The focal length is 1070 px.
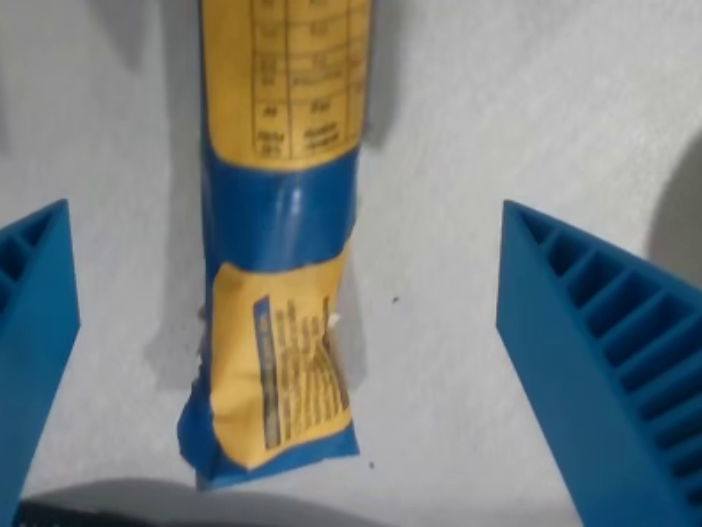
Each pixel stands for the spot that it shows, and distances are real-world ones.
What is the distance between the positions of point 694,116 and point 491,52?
48 millimetres

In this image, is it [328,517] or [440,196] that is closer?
[440,196]

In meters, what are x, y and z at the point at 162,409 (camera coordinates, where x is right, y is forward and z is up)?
(-0.046, 0.263, -0.036)

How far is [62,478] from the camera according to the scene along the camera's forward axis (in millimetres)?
269

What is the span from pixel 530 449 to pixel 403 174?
0.082 meters

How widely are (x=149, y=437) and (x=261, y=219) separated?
0.086 meters

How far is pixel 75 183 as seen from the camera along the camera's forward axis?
236 millimetres

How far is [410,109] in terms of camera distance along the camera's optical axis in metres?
0.235

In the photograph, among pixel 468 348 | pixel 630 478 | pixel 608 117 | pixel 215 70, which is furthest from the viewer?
pixel 468 348

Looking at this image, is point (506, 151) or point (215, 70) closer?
point (215, 70)

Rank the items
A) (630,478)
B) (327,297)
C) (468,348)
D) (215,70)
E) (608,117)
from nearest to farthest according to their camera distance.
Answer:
(630,478), (215,70), (327,297), (608,117), (468,348)

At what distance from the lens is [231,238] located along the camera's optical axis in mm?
212

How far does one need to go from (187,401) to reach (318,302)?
0.061m

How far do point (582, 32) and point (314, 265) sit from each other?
0.078m

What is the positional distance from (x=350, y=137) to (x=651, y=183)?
8.1 centimetres

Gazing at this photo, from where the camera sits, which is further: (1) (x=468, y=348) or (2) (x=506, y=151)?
(1) (x=468, y=348)

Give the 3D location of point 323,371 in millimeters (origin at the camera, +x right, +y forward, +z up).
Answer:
(-6, 229, -23)

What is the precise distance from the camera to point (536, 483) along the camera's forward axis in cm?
28.1

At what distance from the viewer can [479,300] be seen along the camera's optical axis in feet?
0.844

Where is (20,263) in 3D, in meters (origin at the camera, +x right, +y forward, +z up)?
(-0.042, 0.135, 0.000)

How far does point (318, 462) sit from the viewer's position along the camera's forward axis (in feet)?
0.811

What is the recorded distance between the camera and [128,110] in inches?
9.04

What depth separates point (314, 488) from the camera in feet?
0.907
